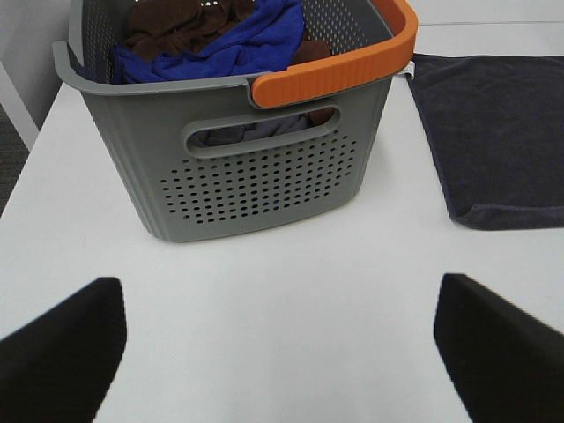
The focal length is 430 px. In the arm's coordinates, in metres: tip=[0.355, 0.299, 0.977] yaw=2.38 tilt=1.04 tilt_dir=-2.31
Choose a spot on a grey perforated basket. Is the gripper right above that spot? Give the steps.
Grey perforated basket: at (192, 193)
Going straight down, the gripper lands: below the image
Gap right in the image ≈ -0.075 m
Gap up in the image ≈ 0.176 m
Image right, in the arm's axes = (cos(yaw), sin(yaw)) = (cos(2.38), sin(2.38)) = (-0.724, 0.690)
Image up, in the arm's axes = (-sin(yaw), cos(yaw)) = (-0.690, -0.724)
Move = gap right × image right + gap up × image up = -0.075 × (-0.724, 0.690) + 0.176 × (-0.690, -0.724) = (-0.067, -0.179) m
Target = tip + move = (0.355, 0.299) + (-0.067, -0.179) = (0.288, 0.120) m
Distance to move = √((-0.067)² + (-0.179)²) = 0.191 m
Lined up (within 0.02 m)? 0.191 ≥ 0.02, so no
